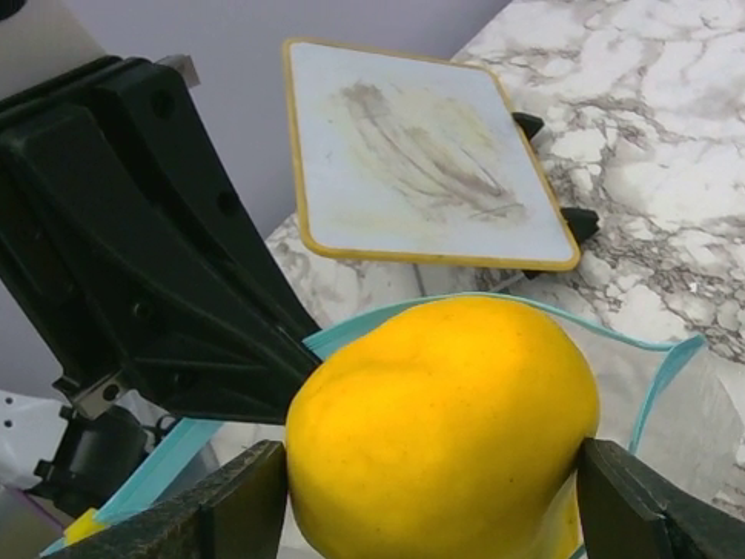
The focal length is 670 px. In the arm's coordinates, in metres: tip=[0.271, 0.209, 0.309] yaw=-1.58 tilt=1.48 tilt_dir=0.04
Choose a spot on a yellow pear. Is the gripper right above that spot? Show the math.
Yellow pear: pixel (444, 415)
Going straight down, the gripper lands at: (435, 451)
Offset right in the picture ≈ 0.014 m
Offset up in the picture ≈ -0.005 m (measured in the arm's xy plane; from this camera angle, the point appears above the landing spot)
Picture right, in the arm's axes = (cos(yaw), sin(yaw)) = (cos(-1.58), sin(-1.58)) = (-0.009, -1.000)
Picture up, in the arm's axes = (-sin(yaw), cos(yaw)) = (1.000, -0.009)
Move = offset right · picture right + offset up · picture up = 0.014 · (-0.009, -1.000) + (-0.005) · (1.000, -0.009) = (-0.005, -0.014) m
Goal = tip + move = (0.271, 0.209) + (-0.005, -0.014) = (0.266, 0.195) m
Length of the move = √((-0.005)² + (-0.014)²) = 0.015 m
Lined up (within 0.02 m)? 0.015 < 0.02, so yes
